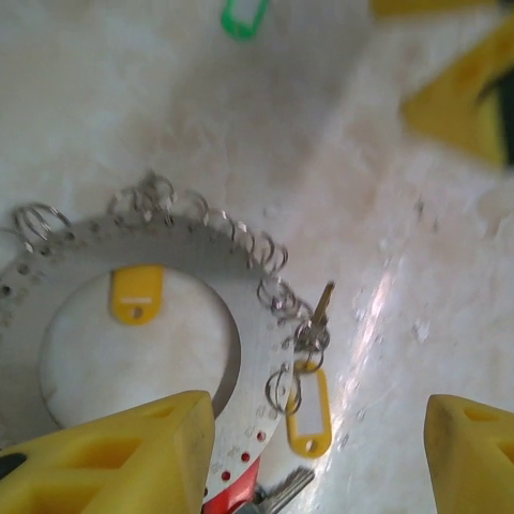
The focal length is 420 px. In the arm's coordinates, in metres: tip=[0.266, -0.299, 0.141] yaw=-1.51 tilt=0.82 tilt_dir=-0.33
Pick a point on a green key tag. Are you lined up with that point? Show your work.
Green key tag: at (236, 20)
Where the gripper would land, going straight down: (224, 397)
Offset right in the image: about -0.007 m, after correcting for the viewing angle (in raw pixels, the point is right of the landing spot)
Offset up in the image: about 0.223 m
Image right, in the arm's axes = (cos(yaw), sin(yaw)) = (cos(-1.51), sin(-1.51)) = (0.061, -0.998)
Image up, in the arm's axes = (-sin(yaw), cos(yaw)) = (0.998, 0.061)
Move = offset right * image right + offset up * image up = -0.007 * (0.061, -0.998) + 0.223 * (0.998, 0.061) = (0.222, 0.021) m
New position = tip + move = (0.266, -0.299) + (0.222, 0.021) = (0.488, -0.278) m
Length of the move = sqrt(0.222^2 + 0.021^2) = 0.223 m
Lined up (within 0.02 m)? 0.223 >= 0.02, so no
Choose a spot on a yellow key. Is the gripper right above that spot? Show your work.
Yellow key: at (138, 284)
Where the gripper would land, going straight down: (224, 397)
Offset right in the image: about -0.043 m
Offset up in the image: about 0.052 m
Image right, in the arm's axes = (cos(yaw), sin(yaw)) = (cos(-1.51), sin(-1.51)) = (0.061, -0.998)
Image up, in the arm's axes = (-sin(yaw), cos(yaw)) = (0.998, 0.061)
Move = offset right * image right + offset up * image up = -0.043 * (0.061, -0.998) + 0.052 * (0.998, 0.061) = (0.049, 0.046) m
New position = tip + move = (0.266, -0.299) + (0.049, 0.046) = (0.315, -0.253) m
Length of the move = sqrt(0.049^2 + 0.046^2) = 0.067 m
Lined up (within 0.02 m)? 0.067 >= 0.02, so no
